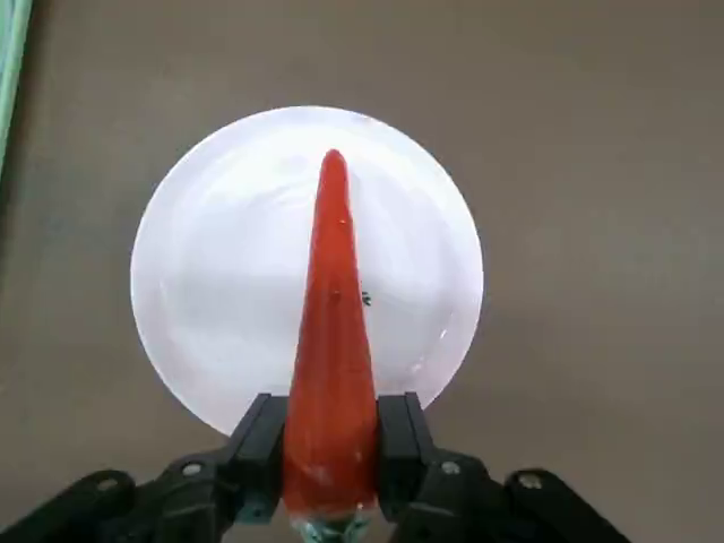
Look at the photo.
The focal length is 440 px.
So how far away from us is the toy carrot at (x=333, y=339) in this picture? around 13 centimetres
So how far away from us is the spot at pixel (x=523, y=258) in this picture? around 26 centimetres
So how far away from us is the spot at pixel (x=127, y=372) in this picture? around 24 centimetres
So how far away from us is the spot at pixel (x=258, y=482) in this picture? around 10 centimetres
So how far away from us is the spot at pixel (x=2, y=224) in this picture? around 22 centimetres
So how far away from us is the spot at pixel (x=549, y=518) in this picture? around 8 centimetres
